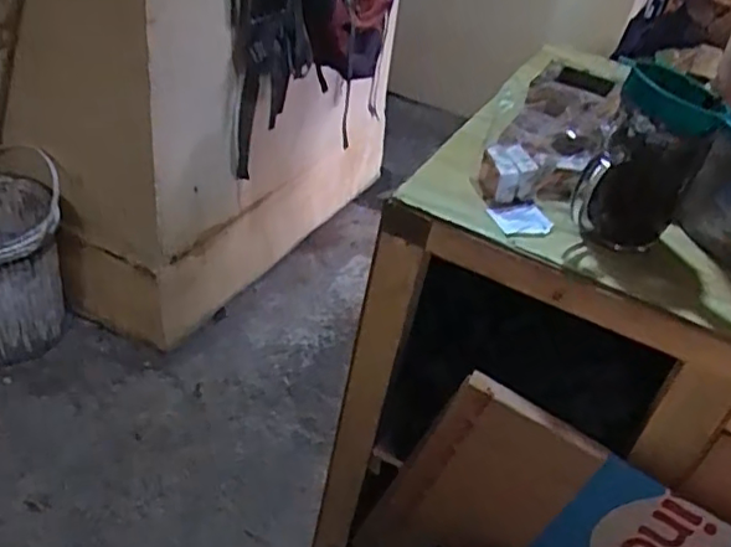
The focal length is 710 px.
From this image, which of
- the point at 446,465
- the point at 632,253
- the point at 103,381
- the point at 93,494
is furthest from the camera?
the point at 103,381

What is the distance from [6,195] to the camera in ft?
5.147

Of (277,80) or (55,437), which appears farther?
(277,80)

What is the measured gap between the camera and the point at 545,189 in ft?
2.148

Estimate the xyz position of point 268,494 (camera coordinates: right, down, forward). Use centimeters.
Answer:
(-19.4, 44.2, 142.1)

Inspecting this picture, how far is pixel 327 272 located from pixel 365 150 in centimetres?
59.5

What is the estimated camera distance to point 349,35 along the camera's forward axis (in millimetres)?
1623

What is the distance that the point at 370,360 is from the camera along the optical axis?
2.408 ft

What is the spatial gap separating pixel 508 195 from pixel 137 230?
3.514ft

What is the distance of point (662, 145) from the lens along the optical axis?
55.4 centimetres

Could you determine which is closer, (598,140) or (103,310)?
(598,140)

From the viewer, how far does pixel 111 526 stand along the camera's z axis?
1372 millimetres

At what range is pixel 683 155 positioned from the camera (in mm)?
558

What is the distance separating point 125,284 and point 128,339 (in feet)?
0.529

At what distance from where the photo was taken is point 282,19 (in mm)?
1515

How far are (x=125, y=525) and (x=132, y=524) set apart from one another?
0.038 ft

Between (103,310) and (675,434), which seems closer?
(675,434)

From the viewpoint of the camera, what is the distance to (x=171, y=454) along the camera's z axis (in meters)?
1.493

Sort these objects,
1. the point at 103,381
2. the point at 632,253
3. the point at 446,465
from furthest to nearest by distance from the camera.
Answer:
the point at 103,381, the point at 446,465, the point at 632,253

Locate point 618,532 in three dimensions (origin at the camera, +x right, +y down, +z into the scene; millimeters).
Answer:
(227, 233, 636)

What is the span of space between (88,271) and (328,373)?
1.998 ft

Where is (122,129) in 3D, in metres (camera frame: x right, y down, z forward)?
(-0.438, -0.259, 1.285)

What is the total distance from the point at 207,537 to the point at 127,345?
569 millimetres
